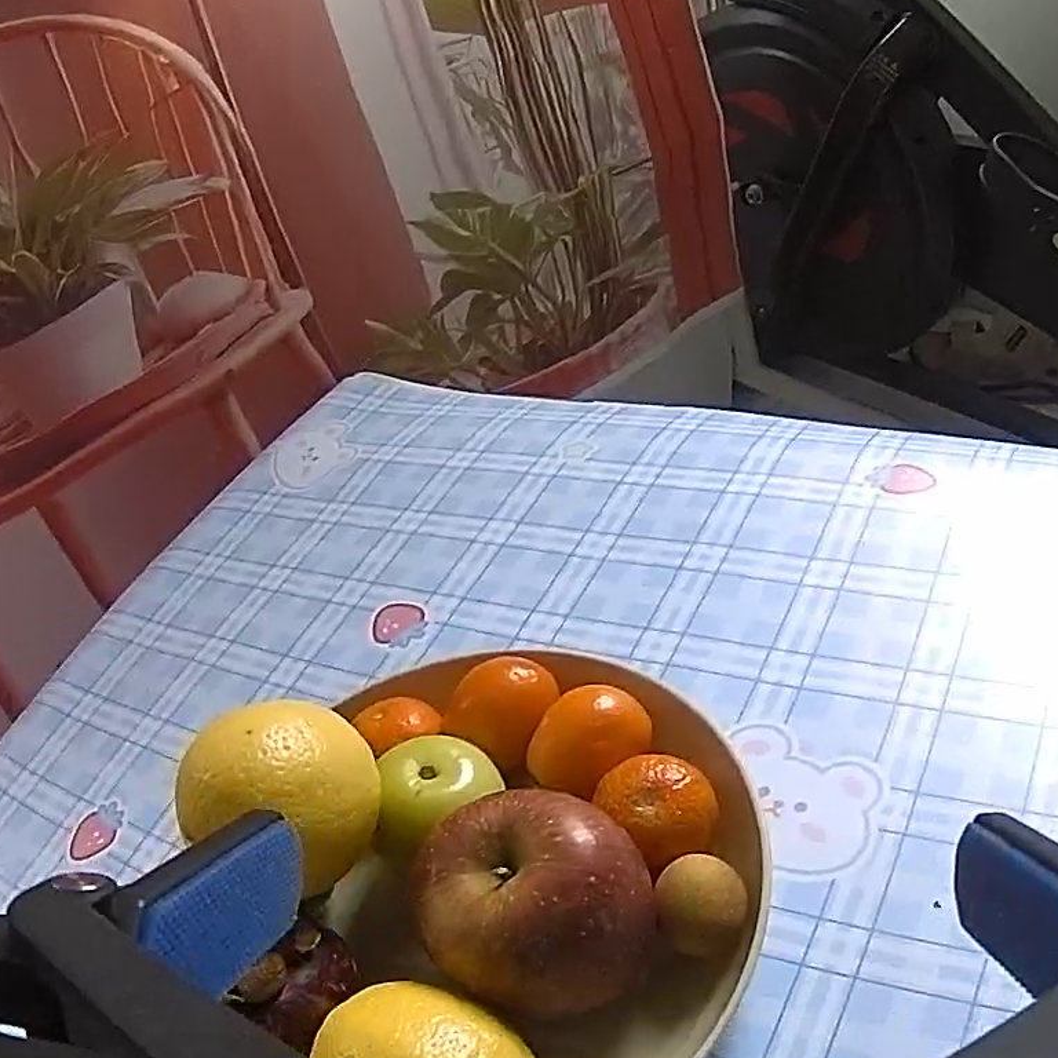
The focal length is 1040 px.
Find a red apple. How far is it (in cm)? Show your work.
Position in the image: (533, 898)
Edge pixels: (420, 932), (648, 875)
Span in the image = √((648 - 420)² + (932 - 875)²) = 235 px
Physical span ≈ 6.0 cm
Depth = focal length × physical span / span in the image = 1040 × 6.0 / 235 = 26.6 cm
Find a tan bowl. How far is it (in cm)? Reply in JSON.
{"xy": [641, 1047], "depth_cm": 25.2}
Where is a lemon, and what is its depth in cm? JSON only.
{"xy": [296, 762], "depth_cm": 26.3}
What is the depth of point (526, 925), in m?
0.240
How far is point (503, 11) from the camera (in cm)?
86.9
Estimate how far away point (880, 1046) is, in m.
0.246
